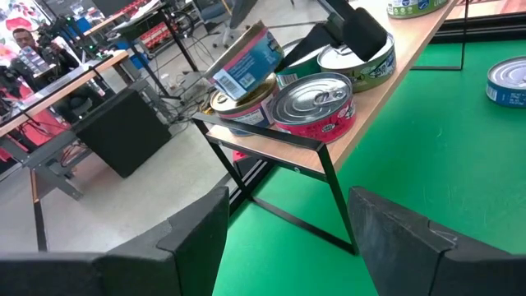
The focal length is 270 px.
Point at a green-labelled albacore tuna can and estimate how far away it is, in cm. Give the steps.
Pixel: (367, 74)
Edges: (330, 71), (395, 58)
Size in the image = √((395 − 330)² + (71 − 58)²) = 66 px
True size ≈ 7.0 cm
Distance from the camera = focal length × true size ÷ size in the image = 270 × 7.0 ÷ 66 = 28.6 cm
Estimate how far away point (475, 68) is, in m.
0.460
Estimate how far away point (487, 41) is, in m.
0.500
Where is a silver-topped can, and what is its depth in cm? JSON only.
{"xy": [506, 73], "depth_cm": 38.5}
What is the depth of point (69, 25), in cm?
285.6
